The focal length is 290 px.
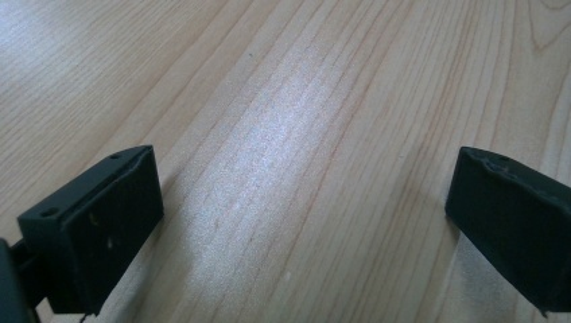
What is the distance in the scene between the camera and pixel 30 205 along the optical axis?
0.10 m

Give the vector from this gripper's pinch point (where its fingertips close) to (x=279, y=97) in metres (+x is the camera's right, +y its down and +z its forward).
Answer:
(-0.012, -0.027, 0.002)

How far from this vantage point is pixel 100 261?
60 mm

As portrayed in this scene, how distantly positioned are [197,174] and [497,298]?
103 mm

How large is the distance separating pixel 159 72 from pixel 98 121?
0.098 ft

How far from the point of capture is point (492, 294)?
88 mm

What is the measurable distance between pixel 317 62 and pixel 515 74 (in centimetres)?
8.2

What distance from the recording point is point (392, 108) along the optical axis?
11.3 cm

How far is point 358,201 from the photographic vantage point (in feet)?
0.32

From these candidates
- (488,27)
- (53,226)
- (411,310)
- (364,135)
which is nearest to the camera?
(53,226)

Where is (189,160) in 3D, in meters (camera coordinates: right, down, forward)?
(-0.034, 0.000, 0.103)

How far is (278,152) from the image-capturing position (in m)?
0.10

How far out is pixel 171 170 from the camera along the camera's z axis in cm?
10.2

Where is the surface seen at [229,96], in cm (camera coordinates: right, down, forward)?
(-2.2, -2.5, 11.4)

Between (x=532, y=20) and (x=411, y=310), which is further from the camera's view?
(x=532, y=20)

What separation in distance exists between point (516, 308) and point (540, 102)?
0.08 metres

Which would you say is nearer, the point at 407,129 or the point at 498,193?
the point at 498,193

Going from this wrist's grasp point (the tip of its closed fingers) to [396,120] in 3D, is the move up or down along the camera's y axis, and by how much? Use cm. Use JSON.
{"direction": "up", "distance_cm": 1.8}

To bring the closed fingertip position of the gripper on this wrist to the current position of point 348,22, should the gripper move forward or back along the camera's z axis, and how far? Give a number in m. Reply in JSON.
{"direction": "forward", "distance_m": 0.018}

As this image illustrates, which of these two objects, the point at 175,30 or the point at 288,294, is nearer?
the point at 288,294

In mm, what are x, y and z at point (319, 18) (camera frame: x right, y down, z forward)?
(15, -64, 130)

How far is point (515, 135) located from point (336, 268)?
85mm

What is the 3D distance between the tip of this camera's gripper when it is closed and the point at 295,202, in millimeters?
19

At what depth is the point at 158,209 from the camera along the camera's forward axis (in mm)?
88

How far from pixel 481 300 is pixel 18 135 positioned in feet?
0.54

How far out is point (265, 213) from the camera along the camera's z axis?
9.7 cm

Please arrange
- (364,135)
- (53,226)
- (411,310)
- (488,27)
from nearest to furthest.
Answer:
1. (53,226)
2. (411,310)
3. (364,135)
4. (488,27)
